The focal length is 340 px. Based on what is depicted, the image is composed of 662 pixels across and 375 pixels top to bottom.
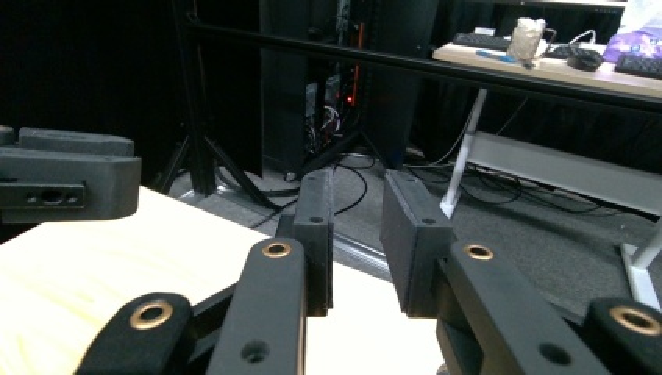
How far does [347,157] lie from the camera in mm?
2033

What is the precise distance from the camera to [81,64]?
1030 mm

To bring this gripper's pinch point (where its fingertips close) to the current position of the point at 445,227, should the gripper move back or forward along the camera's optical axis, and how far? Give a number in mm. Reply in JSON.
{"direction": "back", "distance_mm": 37}

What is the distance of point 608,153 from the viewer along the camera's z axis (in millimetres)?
1524

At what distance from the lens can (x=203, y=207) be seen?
4.938ft

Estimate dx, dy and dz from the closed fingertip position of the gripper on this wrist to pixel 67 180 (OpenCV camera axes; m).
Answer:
(-0.098, -0.009, 0.002)

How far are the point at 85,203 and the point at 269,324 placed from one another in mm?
100

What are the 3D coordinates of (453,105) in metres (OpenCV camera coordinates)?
(0.655, -0.434, 1.802)

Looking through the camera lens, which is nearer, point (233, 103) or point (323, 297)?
point (323, 297)

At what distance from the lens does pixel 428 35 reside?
4.183ft

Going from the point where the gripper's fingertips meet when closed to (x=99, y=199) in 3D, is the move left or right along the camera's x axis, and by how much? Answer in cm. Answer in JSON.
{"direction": "left", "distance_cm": 9.0}

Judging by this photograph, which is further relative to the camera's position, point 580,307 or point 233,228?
point 580,307

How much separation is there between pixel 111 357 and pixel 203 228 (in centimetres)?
45.0

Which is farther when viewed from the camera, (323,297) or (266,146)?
(266,146)

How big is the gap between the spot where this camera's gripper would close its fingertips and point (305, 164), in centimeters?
157.7

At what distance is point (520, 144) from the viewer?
139.7 cm

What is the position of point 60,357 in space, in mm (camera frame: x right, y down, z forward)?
(-250, 158, 312)

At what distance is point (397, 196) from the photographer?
0.090 metres

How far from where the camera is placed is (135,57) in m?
1.153

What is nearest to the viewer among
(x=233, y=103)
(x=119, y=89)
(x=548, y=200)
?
(x=119, y=89)

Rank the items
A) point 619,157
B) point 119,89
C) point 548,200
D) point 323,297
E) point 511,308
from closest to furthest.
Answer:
point 511,308 → point 323,297 → point 119,89 → point 619,157 → point 548,200

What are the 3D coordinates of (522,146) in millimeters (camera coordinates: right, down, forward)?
(793, -169, 1395)

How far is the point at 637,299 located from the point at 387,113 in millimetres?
1198

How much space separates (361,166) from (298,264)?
1891 mm

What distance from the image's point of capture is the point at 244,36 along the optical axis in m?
1.100

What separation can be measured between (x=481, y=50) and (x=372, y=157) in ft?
3.467

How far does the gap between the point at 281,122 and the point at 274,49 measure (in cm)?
44.2
